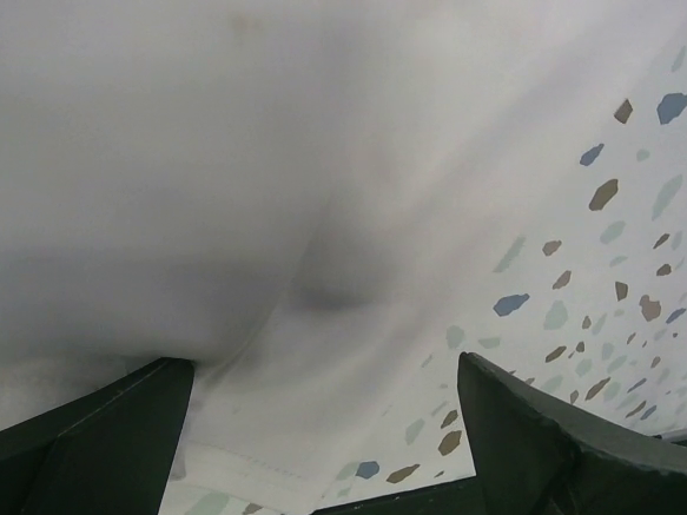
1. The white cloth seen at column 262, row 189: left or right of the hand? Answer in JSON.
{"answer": "left"}
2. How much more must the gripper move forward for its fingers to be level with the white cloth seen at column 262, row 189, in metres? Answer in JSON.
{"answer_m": 0.029}
